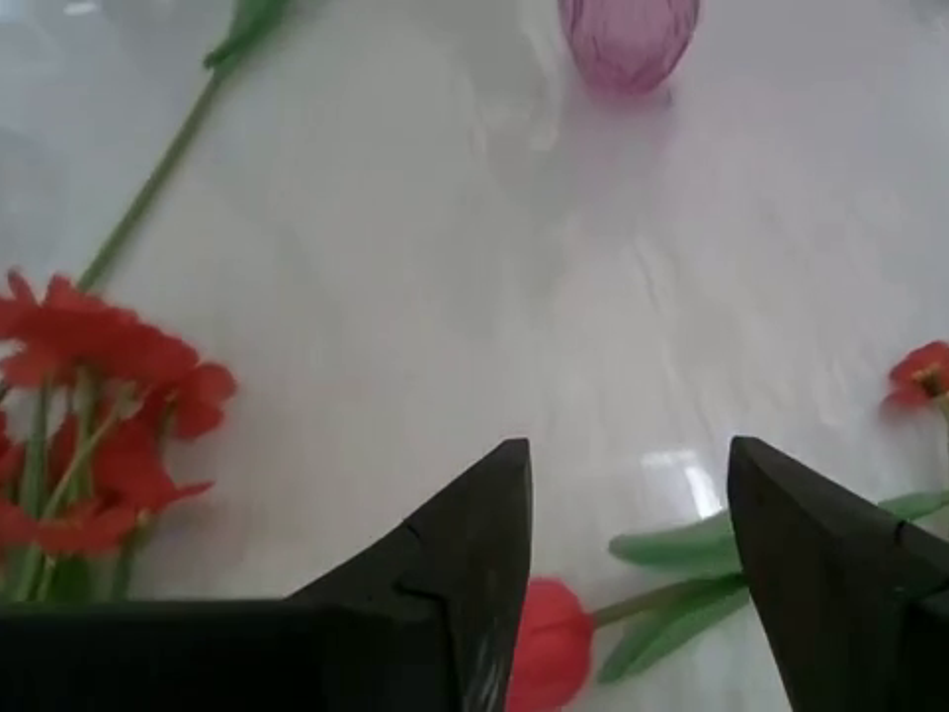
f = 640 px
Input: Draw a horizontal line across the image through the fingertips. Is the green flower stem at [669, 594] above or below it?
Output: The green flower stem at [669, 594] appears below the fingertips in the image.
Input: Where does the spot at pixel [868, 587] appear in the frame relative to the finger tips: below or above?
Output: The spot at pixel [868, 587] appears below the finger tips in the frame.
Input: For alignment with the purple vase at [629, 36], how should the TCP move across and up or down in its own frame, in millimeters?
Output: The alignment correction needed for the purple vase at [629, 36] in gripper coordinates is 13 millimeters to the right and 87 millimeters up.
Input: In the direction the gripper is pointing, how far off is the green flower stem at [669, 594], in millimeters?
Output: It's 66 millimeters.
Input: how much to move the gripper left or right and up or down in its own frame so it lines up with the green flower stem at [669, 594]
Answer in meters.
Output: Move 0.021 meters to the right and 0.084 meters down.
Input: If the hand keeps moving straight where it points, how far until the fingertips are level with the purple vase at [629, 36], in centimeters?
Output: The purple vase at [629, 36]: 18.9 centimeters.
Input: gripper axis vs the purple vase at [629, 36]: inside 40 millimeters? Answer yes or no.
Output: no
